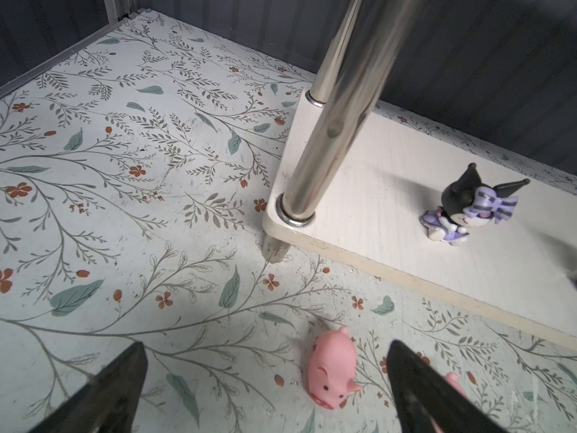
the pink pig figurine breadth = 0.034 m
